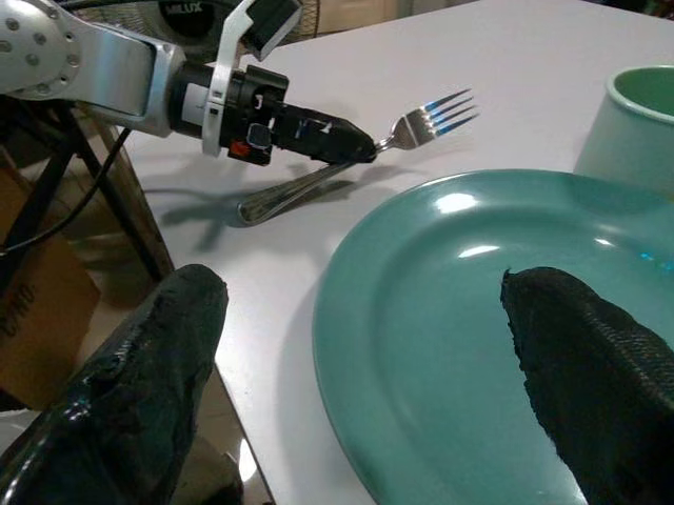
Q: What distance separates pixel x=503, y=300 from the camera?
A. 19cm
B. 36cm
C. 10cm
A: C
Q: Which is nearer in depth, pixel x=599, y=220 or pixel x=600, y=470?
A. pixel x=599, y=220
B. pixel x=600, y=470
A: B
Q: How far does the camera sit from pixel x=547, y=238?
A. 13cm
B. 24cm
C. 45cm
A: B
Q: Farther one, pixel x=464, y=185 or pixel x=169, y=282?
A. pixel x=169, y=282
B. pixel x=464, y=185
A: B
Q: What's the range from the camera to pixel x=573, y=146?
A. 32cm
B. 52cm
C. 82cm
A: A
